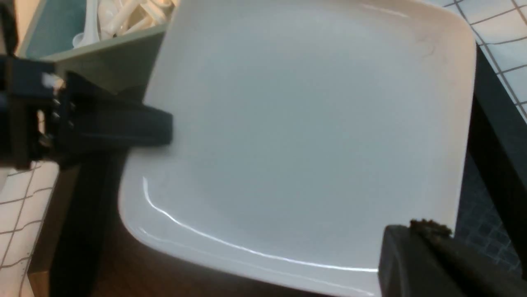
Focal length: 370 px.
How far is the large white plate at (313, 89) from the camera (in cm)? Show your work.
Physical size ≈ 21.9 cm
Edges: (174, 119), (463, 160)
Size in pixels = √((463 − 174)² + (160 − 119)²) = 292 px
Distance from the camera = focal length × physical size / size in pixels = 370 × 21.9 / 292 = 27.7 cm
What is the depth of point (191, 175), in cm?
26.4
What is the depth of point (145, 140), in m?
0.25
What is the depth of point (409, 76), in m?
0.30
